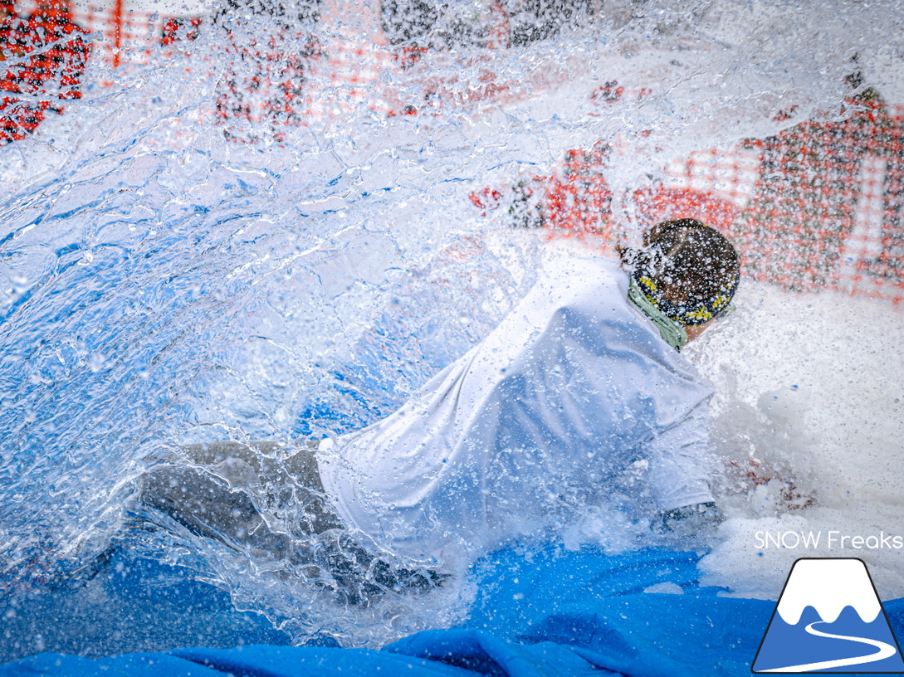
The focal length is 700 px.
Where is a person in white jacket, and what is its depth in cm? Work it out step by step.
Pixel: (508, 419)
Endpoints: (202, 533), (738, 283)
Apparent size = √((738 - 202)² + (533 - 283)²) = 591 px
Actual size ≈ 120.0 cm
Depth = focal length · actual size / apparent size = 700 · 120.0 / 591 = 142.1 cm
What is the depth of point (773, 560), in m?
1.599
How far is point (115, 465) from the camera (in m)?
1.560
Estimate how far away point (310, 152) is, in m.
1.909
